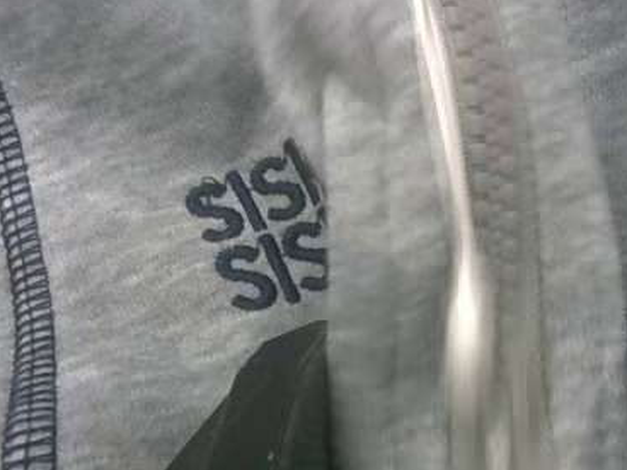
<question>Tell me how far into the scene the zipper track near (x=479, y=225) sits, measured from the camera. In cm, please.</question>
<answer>8.3 cm</answer>
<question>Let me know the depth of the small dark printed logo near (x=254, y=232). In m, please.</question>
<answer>0.106 m</answer>
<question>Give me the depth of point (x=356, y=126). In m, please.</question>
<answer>0.093 m</answer>
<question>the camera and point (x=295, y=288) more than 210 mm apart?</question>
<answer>nope</answer>
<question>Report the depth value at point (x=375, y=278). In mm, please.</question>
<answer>87 mm</answer>
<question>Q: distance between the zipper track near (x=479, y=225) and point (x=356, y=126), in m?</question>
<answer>0.022 m</answer>
